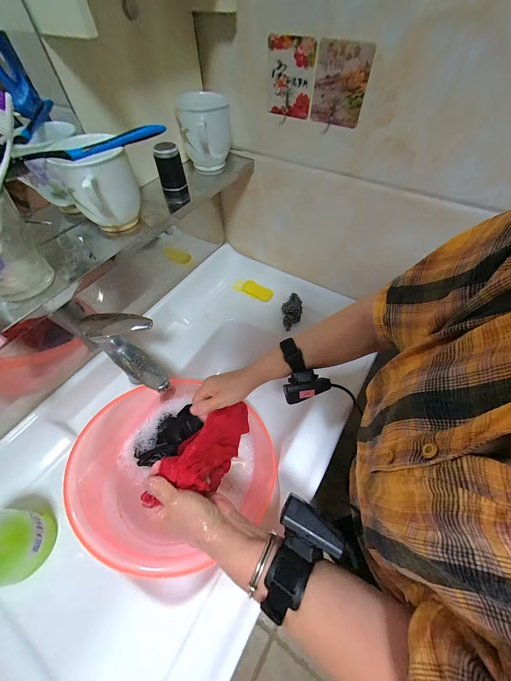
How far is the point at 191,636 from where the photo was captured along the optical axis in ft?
1.107

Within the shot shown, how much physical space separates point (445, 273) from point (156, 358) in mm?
547

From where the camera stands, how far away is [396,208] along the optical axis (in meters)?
0.430

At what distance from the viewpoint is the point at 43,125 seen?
0.362 m

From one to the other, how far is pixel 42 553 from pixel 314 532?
0.395 metres

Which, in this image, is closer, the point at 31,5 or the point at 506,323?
the point at 506,323

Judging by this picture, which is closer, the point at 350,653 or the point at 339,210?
the point at 350,653

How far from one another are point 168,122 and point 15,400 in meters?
0.642

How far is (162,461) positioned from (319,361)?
0.260 metres

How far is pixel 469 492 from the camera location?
0.523ft

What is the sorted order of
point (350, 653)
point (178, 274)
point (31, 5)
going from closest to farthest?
point (350, 653)
point (31, 5)
point (178, 274)

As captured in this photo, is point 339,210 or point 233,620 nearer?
point 233,620

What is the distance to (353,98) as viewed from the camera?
1.185 feet

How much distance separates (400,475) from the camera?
212mm

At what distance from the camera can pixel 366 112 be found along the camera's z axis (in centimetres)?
36.1

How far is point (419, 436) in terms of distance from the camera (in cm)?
20.9

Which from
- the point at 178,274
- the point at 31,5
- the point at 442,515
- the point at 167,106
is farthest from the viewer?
the point at 178,274

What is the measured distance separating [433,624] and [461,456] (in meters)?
0.131

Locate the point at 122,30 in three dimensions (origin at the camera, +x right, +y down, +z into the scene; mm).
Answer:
(-185, -432, 357)

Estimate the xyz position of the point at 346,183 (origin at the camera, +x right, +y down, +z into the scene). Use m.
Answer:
(0.156, -0.270, 0.443)

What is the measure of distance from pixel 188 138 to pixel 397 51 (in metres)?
0.306

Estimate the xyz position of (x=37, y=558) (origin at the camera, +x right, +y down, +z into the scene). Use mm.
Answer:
(-308, 309, 363)

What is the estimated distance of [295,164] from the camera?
18.70 inches
